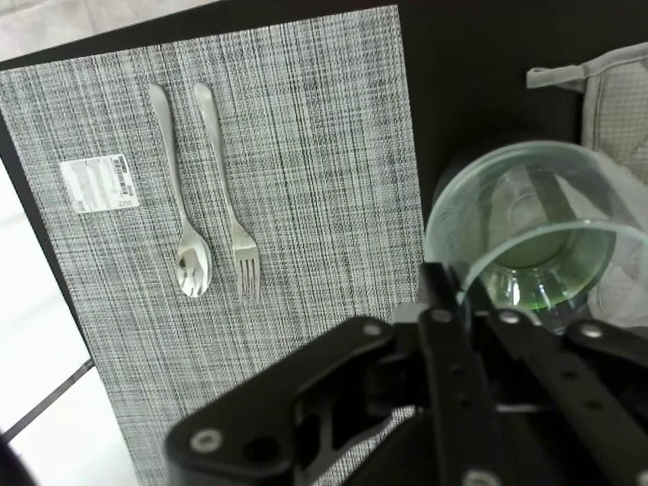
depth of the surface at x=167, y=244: 0.44 m.
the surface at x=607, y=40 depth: 0.32 m.
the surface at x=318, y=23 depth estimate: 0.35 m.
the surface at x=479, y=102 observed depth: 0.35 m.
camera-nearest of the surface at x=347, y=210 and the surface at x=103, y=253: The surface at x=347, y=210.
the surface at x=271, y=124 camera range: 0.39 m.
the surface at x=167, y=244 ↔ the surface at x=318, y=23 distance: 0.22 m.
